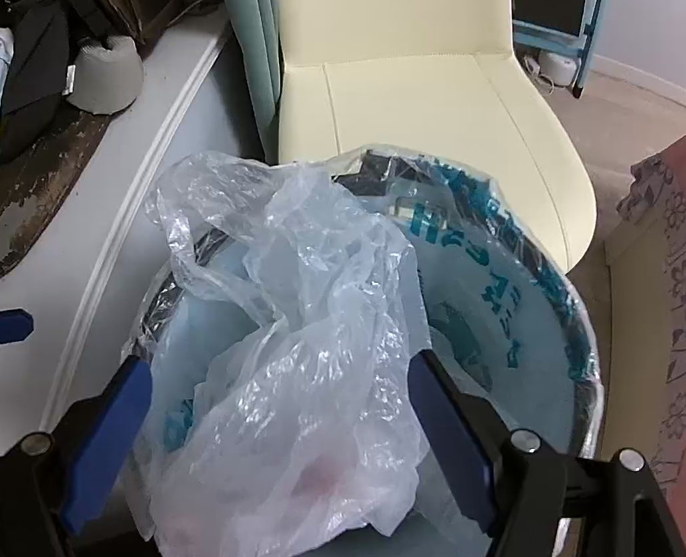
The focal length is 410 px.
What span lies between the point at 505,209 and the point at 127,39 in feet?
1.230

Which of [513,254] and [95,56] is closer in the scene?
[513,254]

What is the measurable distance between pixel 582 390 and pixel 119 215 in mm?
384

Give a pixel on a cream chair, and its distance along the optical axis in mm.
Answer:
[402, 52], 548 mm

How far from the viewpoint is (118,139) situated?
14.38 inches

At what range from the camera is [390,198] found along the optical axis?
0.214 metres

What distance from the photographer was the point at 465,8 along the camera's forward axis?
1.589 ft

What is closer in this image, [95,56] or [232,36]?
[95,56]

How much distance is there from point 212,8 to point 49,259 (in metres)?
0.383

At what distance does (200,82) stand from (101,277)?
0.254m

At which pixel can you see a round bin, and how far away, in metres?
(585, 351), 0.160 metres

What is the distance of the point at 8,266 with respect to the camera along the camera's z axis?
12.23 inches

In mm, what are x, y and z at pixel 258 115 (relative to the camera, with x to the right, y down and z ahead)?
(-115, -231, 536)

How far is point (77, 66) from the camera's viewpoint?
30.2cm

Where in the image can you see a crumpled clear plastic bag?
(303, 371)

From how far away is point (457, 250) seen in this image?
225mm

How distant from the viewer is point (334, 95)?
1.702ft

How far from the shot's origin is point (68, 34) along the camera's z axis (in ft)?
0.906

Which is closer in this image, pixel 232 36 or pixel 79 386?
pixel 79 386

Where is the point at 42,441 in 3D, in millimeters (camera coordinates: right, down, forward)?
(-57, 34, 59)
